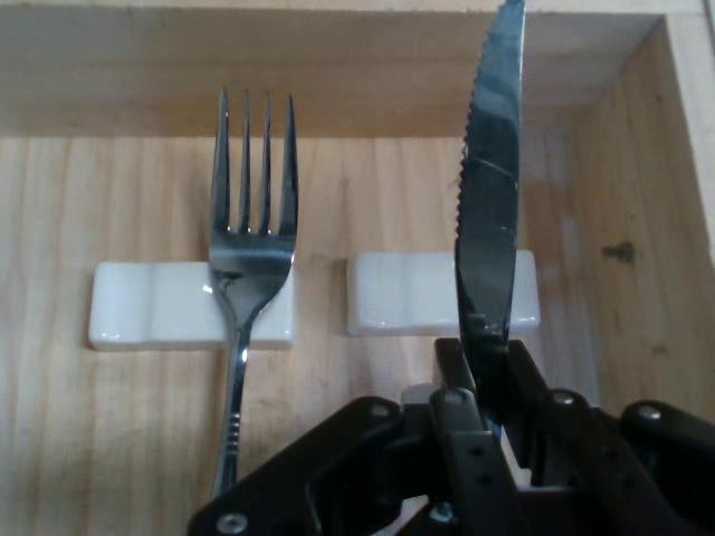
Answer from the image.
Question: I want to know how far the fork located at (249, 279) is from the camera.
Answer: 0.25 metres

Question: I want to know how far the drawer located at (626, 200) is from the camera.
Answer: 0.24 metres

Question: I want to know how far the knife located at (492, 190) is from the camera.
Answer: 0.17 metres

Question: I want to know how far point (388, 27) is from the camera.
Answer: 0.22 metres

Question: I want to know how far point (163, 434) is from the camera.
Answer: 0.25 metres

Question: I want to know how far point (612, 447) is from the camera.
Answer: 0.11 metres

